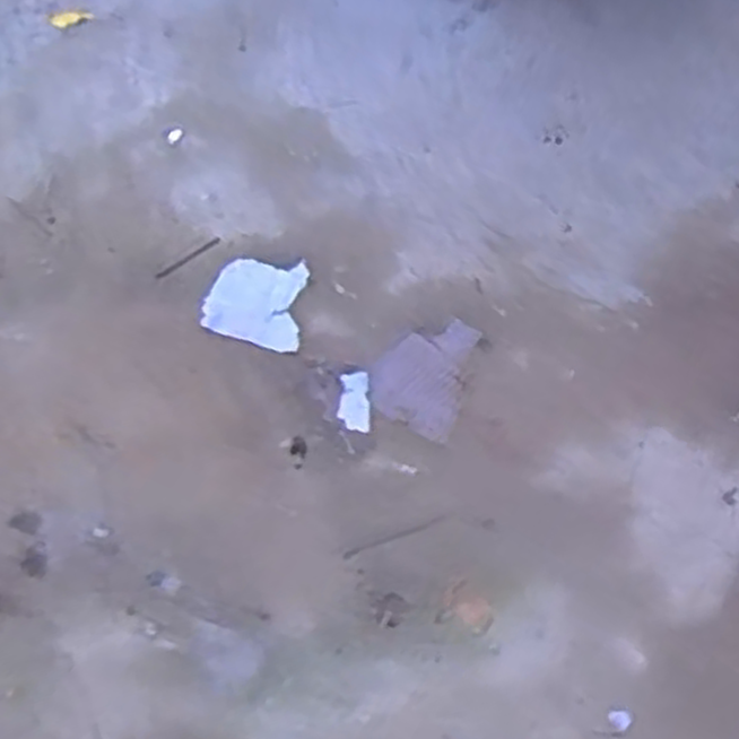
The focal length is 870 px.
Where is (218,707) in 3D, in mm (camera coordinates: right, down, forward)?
(-99, 234, 659)

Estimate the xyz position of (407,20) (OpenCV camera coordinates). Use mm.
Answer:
(48, -429, 1059)

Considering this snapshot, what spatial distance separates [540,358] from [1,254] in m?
0.56

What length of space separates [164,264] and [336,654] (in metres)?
0.43

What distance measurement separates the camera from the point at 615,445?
2.299 ft

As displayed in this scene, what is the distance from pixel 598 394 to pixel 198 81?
0.63 meters

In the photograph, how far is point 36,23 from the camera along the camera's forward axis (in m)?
1.20

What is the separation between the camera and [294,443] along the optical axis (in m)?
0.77

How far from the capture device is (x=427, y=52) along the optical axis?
102.2cm

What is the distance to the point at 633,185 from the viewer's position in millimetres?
842

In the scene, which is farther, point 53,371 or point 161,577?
point 53,371

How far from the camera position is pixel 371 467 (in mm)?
735

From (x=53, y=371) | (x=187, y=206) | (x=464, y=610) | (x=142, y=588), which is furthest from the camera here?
(x=187, y=206)

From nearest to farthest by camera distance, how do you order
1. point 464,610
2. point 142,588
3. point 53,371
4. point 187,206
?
point 464,610 < point 142,588 < point 53,371 < point 187,206

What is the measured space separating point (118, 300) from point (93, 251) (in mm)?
77

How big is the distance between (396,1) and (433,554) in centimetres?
72.7

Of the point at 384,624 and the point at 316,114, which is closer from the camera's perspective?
the point at 384,624

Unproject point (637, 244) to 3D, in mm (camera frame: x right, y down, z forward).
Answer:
(258, -120, 803)

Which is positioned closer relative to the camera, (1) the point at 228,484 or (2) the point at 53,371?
(1) the point at 228,484

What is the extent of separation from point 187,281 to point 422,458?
307mm

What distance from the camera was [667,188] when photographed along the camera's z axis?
0.83 m

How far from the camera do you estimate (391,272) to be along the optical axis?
33.21 inches

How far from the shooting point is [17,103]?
3.615 ft
